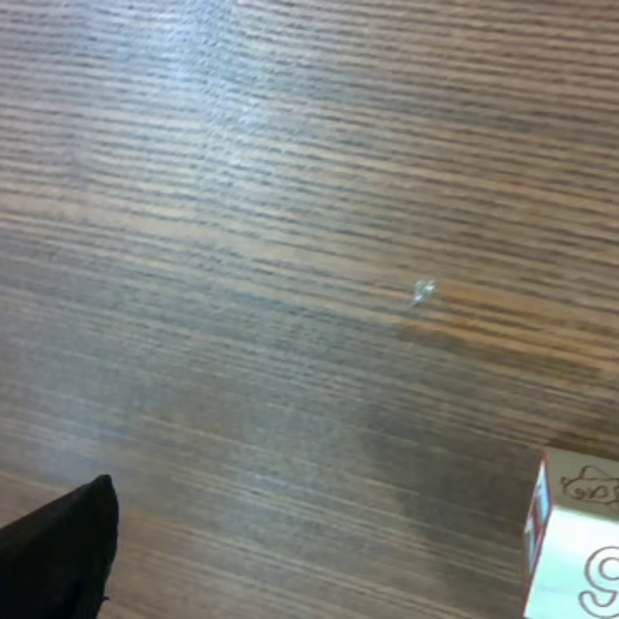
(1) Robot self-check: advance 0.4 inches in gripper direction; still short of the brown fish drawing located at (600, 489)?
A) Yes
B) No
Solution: A) Yes
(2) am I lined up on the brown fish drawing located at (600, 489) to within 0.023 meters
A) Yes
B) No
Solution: B) No
